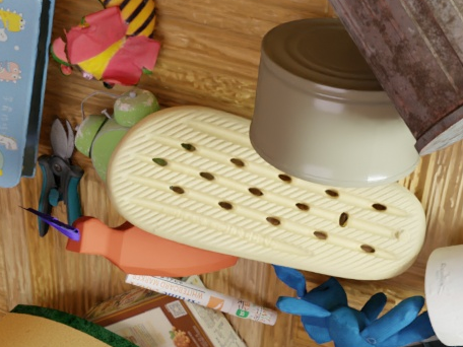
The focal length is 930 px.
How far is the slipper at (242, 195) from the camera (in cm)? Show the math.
Edges: (111, 156), (425, 235)
Physical size across the line of sight ~ 26.8 cm
Size in the image = sqrt((425 - 111)**2 + (235 - 156)**2) = 324 px
Distance = focal length * physical size / size in the image = 930 * 26.8 / 324 = 76.9 cm
